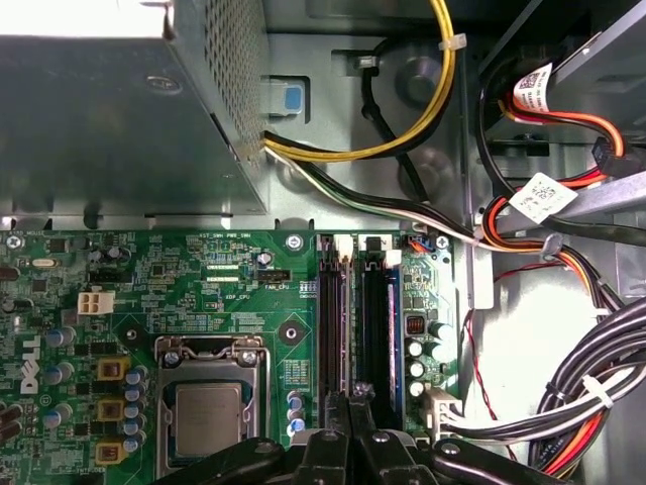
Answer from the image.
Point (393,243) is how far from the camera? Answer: 198 millimeters
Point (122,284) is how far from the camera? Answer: 190 millimeters
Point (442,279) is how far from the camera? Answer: 198 millimeters
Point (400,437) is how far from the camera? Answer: 109 millimeters
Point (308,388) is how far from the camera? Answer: 190 millimeters
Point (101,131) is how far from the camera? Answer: 90 millimeters
